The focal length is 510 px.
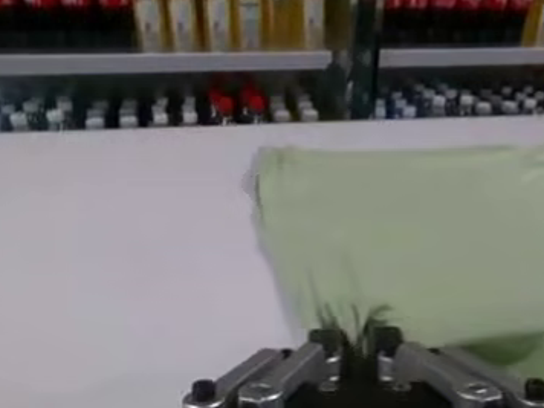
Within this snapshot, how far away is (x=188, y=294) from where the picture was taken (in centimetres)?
28.0

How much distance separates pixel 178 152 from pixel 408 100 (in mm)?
1078

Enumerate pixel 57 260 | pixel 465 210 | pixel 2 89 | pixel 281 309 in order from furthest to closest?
pixel 2 89, pixel 465 210, pixel 57 260, pixel 281 309

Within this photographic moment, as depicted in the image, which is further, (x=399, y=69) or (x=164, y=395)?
(x=399, y=69)

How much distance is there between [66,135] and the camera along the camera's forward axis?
487 mm

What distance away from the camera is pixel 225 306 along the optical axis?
27.0 cm

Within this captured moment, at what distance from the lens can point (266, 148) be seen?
45.0 cm

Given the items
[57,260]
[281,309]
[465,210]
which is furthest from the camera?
[465,210]

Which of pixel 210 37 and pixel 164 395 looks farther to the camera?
pixel 210 37

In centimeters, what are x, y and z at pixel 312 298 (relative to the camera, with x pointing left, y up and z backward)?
(-2.3, -5.1, -27.2)

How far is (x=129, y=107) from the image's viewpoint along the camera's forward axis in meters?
1.270

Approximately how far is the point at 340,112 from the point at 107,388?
1057mm

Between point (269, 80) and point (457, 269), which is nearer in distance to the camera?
point (457, 269)

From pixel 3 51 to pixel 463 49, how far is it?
1.027 m

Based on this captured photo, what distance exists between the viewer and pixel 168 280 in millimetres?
291

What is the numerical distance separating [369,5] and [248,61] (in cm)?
29.2

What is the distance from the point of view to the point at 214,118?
4.047 feet

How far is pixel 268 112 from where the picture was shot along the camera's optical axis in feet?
4.145

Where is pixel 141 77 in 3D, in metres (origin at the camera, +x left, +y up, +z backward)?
(0.340, 0.334, -1.377)

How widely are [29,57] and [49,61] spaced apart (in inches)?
1.45

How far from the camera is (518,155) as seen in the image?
436 millimetres

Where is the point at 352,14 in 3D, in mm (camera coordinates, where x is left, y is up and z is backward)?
(-173, 403, -1070)

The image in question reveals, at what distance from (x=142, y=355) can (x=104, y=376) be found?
1.9cm
